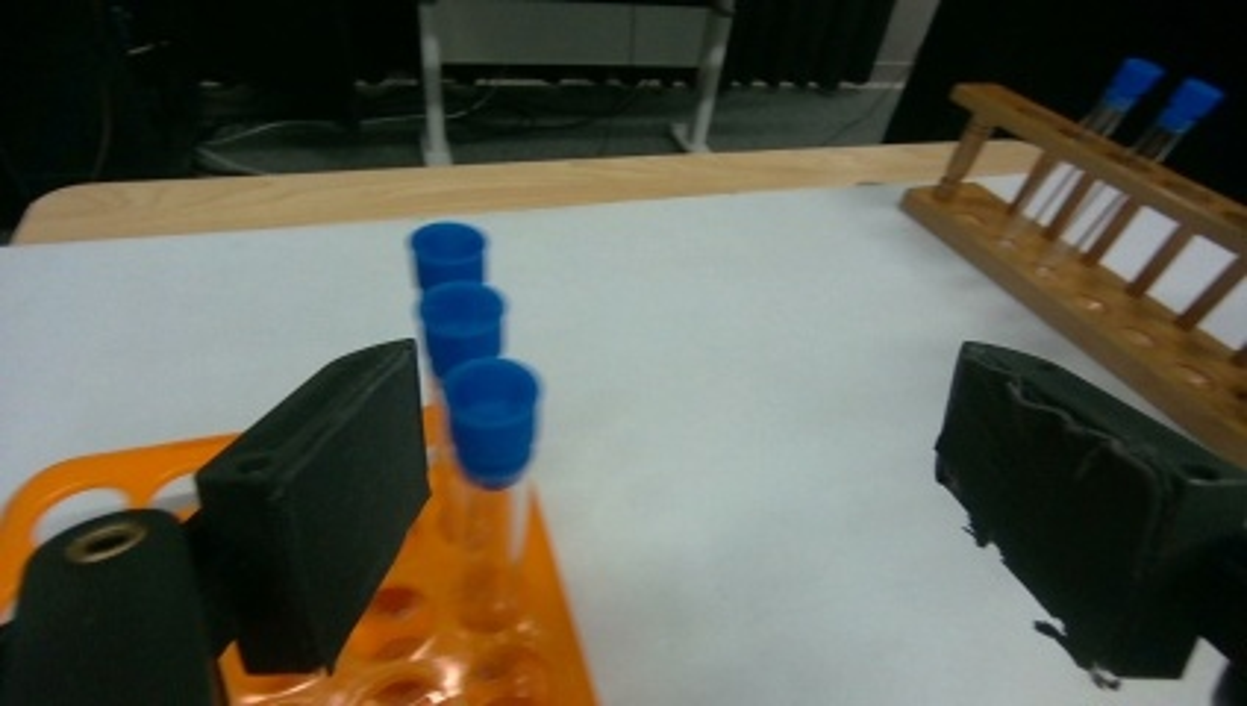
Question: Whats the length of the blue cap at (492,383)
[centimetres]
Answer: 2.2 cm

Question: Tell me how wide the blue cap at (492,383) is. [centimetres]
Answer: 1.3 cm

Question: When you look at this photo, can you tell me which of the two, the wooden tube rack at (1145,339) or the blue cap at (492,383), is positioned farther away from the camera that took it?
Answer: the wooden tube rack

